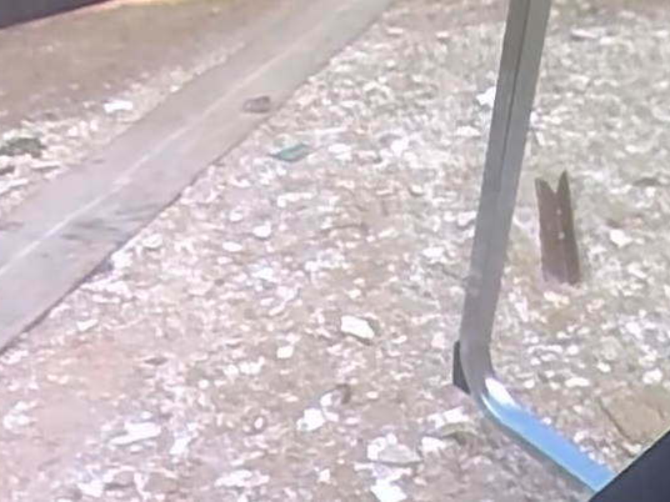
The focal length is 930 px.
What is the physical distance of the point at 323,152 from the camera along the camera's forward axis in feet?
5.792

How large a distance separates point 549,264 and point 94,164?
94.3 cm

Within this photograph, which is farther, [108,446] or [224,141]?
[224,141]

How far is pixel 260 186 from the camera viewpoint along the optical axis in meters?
1.646

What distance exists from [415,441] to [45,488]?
422 mm

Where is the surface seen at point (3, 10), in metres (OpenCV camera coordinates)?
(-0.139, -0.101, 0.391)

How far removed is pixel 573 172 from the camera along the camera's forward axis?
61.22 inches

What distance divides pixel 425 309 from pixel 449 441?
0.879 feet

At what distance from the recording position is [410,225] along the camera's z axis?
1470 millimetres

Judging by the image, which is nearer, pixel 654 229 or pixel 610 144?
pixel 654 229

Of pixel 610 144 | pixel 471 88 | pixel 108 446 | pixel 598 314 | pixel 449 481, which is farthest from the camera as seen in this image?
pixel 471 88

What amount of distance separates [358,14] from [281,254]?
1.244m

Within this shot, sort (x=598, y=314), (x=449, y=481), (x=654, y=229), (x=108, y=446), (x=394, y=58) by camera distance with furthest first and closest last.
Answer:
(x=394, y=58)
(x=654, y=229)
(x=598, y=314)
(x=108, y=446)
(x=449, y=481)

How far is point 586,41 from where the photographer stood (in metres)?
2.083

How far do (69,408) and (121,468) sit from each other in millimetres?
172

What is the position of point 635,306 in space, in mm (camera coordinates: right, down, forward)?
(396, 73, 1215)

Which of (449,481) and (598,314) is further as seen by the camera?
(598,314)

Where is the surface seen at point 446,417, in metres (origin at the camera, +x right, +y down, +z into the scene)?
(0.128, 0.191, 1.063)

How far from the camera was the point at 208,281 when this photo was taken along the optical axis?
4.608ft

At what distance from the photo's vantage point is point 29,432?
3.766ft

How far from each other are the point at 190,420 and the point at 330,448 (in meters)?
0.182

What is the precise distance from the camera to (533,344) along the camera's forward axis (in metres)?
1.189

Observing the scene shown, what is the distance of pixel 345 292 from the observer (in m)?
1.323
